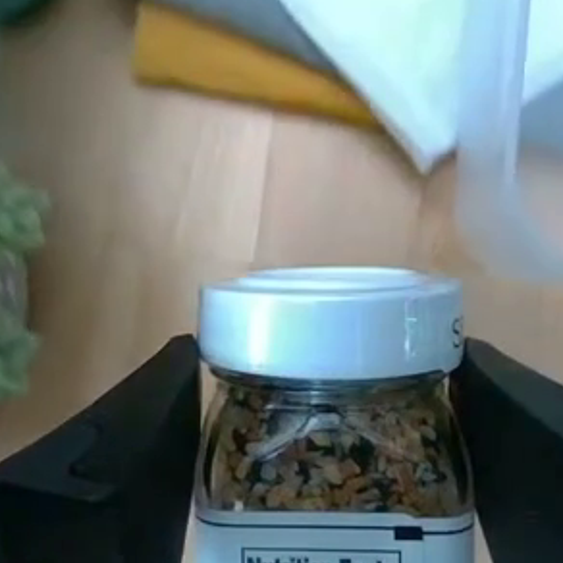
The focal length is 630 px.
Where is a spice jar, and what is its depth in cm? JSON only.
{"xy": [334, 498], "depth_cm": 7.8}
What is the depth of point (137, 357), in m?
0.189
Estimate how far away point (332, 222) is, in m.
0.188
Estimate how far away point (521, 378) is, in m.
0.088
